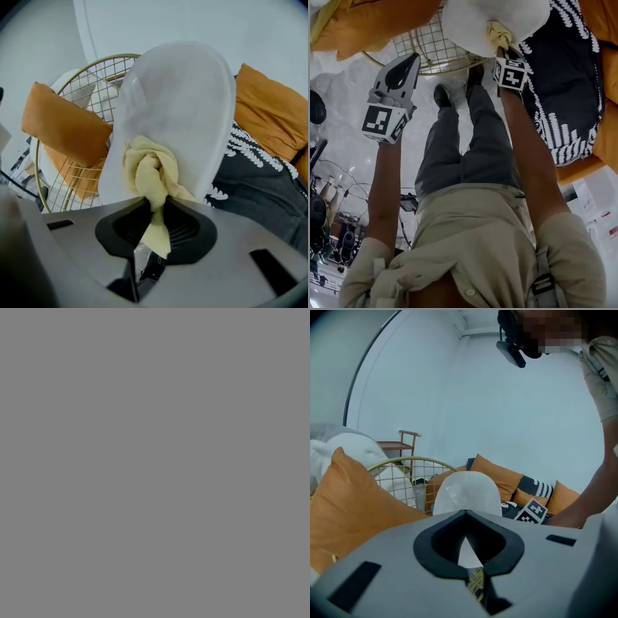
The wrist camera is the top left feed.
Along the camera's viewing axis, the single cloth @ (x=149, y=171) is 0.101 m out.
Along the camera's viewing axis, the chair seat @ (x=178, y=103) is 0.129 m out.
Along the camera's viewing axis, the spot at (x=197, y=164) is 0.111 m out.
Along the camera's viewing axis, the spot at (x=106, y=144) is 0.309 m out.
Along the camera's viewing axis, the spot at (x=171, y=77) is 0.125 m out.
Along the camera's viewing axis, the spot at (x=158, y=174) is 0.102 m out.
